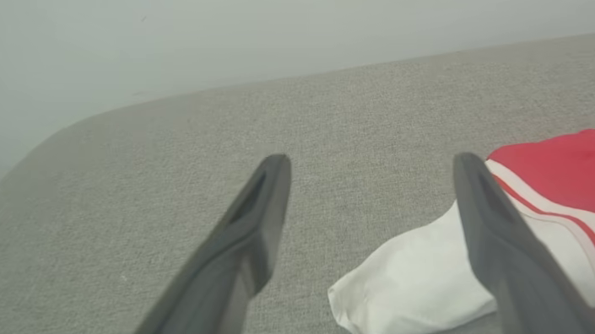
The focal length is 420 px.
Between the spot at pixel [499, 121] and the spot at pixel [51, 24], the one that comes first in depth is the spot at pixel [499, 121].
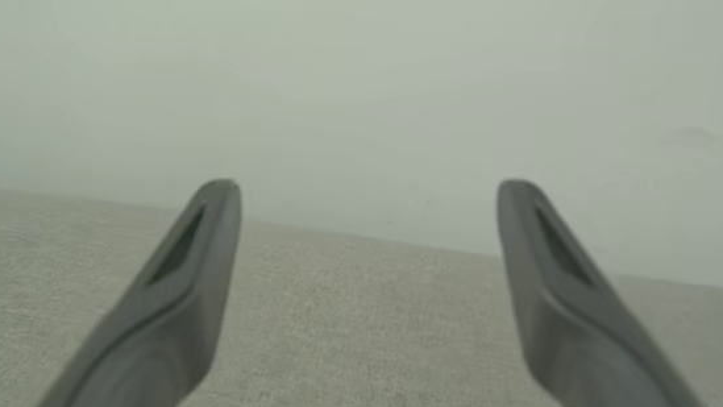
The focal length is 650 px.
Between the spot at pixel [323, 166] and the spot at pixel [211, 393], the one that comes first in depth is the spot at pixel [211, 393].
